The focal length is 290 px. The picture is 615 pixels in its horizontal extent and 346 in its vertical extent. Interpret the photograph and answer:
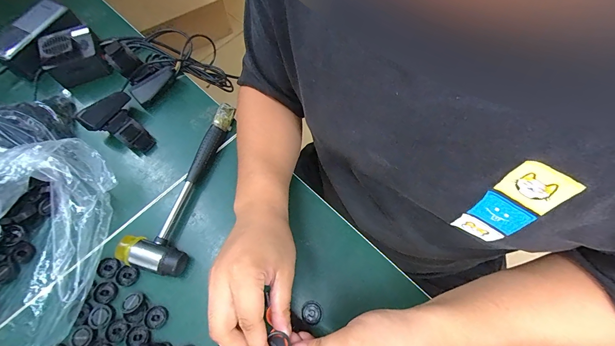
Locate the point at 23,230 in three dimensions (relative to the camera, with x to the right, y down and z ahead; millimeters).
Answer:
(-370, 74, 380)

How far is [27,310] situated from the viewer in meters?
0.35

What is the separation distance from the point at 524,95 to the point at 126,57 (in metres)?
0.48

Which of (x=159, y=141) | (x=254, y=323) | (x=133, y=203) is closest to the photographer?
(x=254, y=323)

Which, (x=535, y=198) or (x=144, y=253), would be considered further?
(x=144, y=253)

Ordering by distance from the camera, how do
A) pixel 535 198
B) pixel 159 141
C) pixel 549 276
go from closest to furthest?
pixel 535 198 < pixel 549 276 < pixel 159 141

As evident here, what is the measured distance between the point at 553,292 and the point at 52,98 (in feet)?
2.21

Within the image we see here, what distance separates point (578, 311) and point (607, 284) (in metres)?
0.03

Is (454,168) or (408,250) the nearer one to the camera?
(454,168)

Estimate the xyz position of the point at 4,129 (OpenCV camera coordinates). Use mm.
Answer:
(-391, -56, 376)

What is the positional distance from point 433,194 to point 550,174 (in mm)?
96

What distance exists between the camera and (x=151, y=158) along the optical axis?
431 mm

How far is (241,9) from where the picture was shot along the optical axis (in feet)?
4.60

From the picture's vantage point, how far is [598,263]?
0.24m

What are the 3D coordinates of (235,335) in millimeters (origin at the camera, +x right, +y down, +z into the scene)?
(-59, 133, 239)

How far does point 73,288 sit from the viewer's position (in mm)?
346

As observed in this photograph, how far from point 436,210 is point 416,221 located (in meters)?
0.05

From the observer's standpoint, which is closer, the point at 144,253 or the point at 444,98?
the point at 444,98

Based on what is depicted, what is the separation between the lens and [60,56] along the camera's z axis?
0.43 m

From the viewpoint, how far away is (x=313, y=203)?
0.41m

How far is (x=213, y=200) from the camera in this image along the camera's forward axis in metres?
0.41

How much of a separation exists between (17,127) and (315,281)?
1.452 feet

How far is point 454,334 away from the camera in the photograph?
9.46 inches
